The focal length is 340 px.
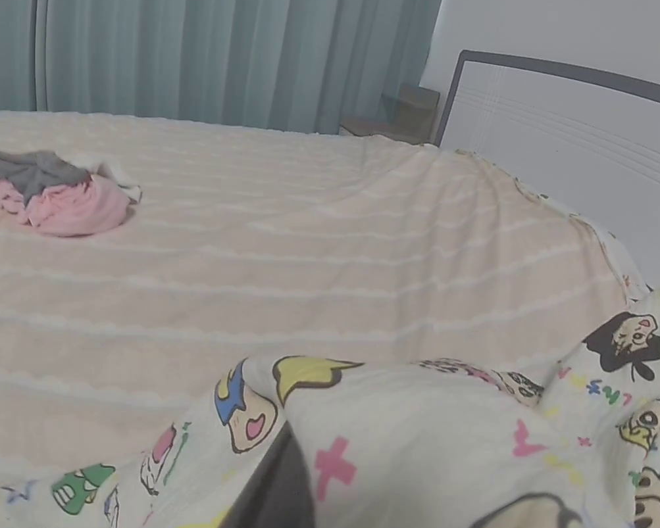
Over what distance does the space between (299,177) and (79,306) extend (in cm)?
56.5

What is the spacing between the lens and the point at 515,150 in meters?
0.976

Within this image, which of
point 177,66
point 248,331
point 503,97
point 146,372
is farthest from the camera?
point 177,66

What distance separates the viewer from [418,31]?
138.7 cm

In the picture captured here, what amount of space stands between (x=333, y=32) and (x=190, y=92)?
673mm

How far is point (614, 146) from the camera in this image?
2.183 ft

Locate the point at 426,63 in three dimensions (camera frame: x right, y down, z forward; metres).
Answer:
(0.476, -0.971, 1.462)

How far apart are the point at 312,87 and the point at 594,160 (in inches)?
45.32

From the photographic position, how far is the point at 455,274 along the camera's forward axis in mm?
508

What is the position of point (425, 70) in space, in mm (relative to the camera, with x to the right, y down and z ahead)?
(471, -934, 1470)

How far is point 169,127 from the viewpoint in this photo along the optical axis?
3.154ft

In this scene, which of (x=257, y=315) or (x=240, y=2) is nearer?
(x=257, y=315)

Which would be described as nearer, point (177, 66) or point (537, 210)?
point (537, 210)

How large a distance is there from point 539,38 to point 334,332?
1.141m

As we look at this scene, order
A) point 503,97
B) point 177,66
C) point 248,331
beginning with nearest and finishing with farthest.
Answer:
point 248,331, point 503,97, point 177,66

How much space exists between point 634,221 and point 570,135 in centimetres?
30.7

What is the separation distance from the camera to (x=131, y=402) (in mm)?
249

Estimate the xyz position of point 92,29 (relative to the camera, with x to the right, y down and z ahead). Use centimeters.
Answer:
(-94.4, -90.4, 97.8)

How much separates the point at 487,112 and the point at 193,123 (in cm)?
104.3

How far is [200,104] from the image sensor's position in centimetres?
128.4

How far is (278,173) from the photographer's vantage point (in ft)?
2.557

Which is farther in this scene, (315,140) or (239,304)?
(315,140)

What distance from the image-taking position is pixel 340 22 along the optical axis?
1.281 m
